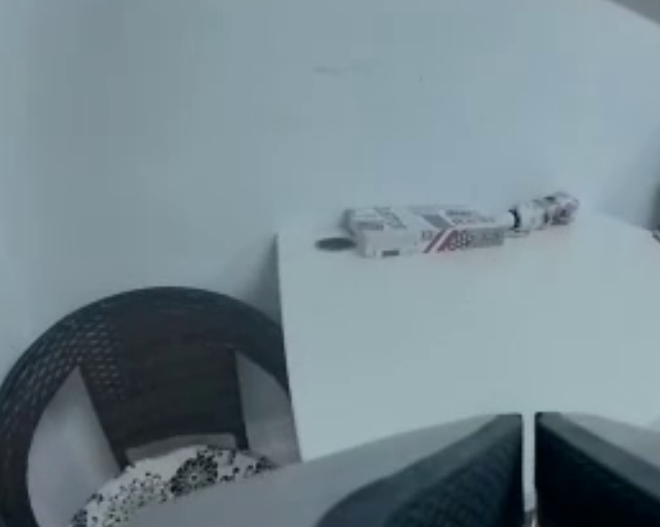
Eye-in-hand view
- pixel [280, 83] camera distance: 658 millimetres
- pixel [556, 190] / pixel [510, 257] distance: 360 millimetres
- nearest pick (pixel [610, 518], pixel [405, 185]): Pixel [610, 518]
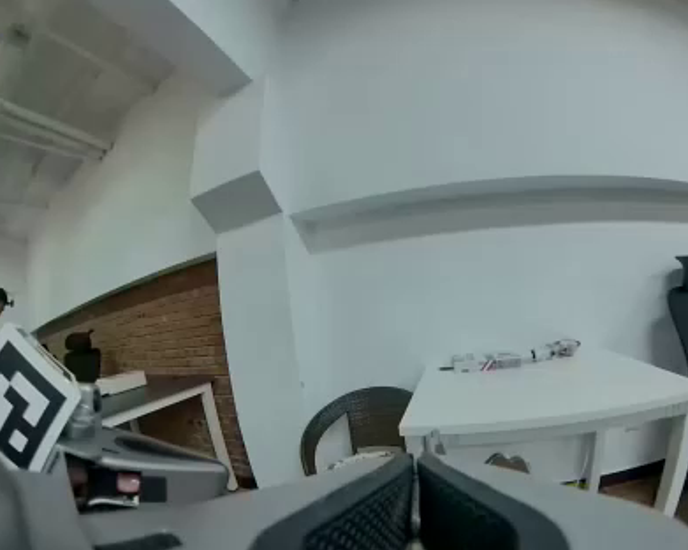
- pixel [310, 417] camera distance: 1075 millimetres
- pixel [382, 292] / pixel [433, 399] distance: 602 millimetres
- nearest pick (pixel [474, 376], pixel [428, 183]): Pixel [474, 376]
